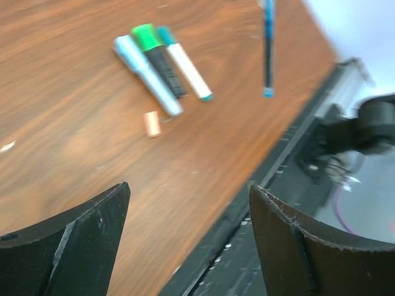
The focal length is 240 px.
What's the depth of pixel [268, 153] in this frame? No need to be exact. Tell me briefly.
Depth: 41 cm.

What's the camera depth reading for the pink cap at [151, 123]? No need to be exact. Tell me briefly.
Depth: 31 cm.

I need to know: is pixel [337, 124] over 20 cm from the camera? (Y/N)
Y

What distance is pixel [317, 22] from the camera at? No need to be exact. Tell me briefly.
Close to 58 cm.

How much distance separates the camera from pixel [351, 65]? No need to be exact. Tell me briefly.
Estimated at 62 cm.

Guess how far pixel [246, 121] is from the lens. No need to be exact. Tell me briefly.
It's about 40 cm away.

Say the depth of pixel [205, 60]. No need to be exact. Tell me briefly.
Somewhere near 38 cm.

Estimate how far pixel [268, 153] lies from the pink cap at [151, 123] in the physical scene. No need to be exact. Tell me briefly.
21 cm or so.

